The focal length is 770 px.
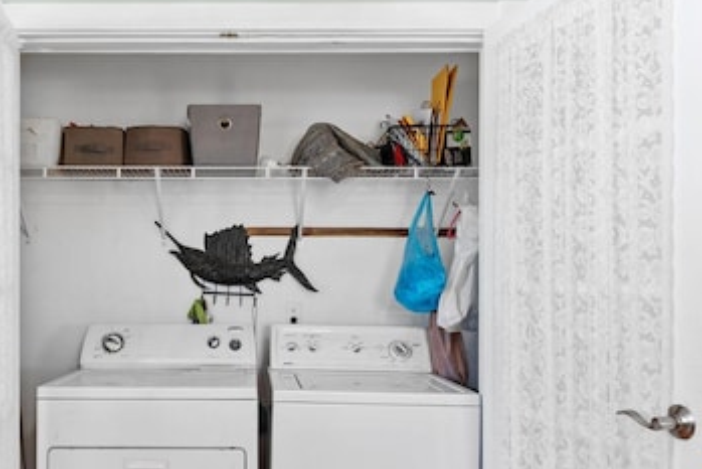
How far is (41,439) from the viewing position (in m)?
2.27

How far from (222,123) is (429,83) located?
86cm

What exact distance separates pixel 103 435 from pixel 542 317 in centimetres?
134

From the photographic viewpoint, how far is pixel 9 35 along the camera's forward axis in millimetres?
2142

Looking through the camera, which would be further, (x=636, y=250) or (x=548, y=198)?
(x=548, y=198)

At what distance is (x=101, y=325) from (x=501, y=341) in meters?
1.49

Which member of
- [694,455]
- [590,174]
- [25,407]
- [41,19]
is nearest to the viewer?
[694,455]

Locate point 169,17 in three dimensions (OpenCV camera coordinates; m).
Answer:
(-0.56, -0.67, 2.38)

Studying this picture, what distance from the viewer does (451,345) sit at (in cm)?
288

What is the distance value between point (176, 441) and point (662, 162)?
155 cm

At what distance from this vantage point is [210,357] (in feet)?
9.25

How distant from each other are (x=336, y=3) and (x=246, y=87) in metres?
0.70

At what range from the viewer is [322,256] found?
3044 mm

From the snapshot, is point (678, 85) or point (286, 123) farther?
point (286, 123)

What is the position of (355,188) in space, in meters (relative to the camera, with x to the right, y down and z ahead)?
(0.01, -0.18, 3.06)

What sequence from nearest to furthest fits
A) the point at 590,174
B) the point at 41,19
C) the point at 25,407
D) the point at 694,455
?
the point at 694,455
the point at 590,174
the point at 41,19
the point at 25,407

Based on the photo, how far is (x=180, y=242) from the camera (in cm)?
297

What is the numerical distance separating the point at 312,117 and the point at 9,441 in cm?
166

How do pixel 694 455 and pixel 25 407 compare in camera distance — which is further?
pixel 25 407

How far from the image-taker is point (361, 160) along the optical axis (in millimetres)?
2861

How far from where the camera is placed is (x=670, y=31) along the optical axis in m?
1.61

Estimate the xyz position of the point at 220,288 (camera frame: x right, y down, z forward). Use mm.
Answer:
(-513, 212, 2981)

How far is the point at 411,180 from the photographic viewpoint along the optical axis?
120 inches
